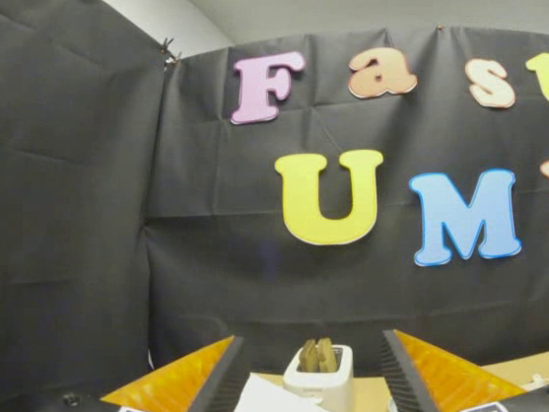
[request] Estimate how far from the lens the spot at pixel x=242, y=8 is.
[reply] About 254.2 cm.
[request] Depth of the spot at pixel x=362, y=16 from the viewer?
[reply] About 233.1 cm.
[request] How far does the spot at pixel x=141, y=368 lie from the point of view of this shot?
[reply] About 100.3 cm.
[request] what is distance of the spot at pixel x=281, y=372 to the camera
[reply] About 92.9 cm.
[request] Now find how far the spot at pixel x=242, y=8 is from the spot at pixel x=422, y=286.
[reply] About 311.9 cm.
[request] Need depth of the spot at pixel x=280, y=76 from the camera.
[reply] About 117.7 cm.
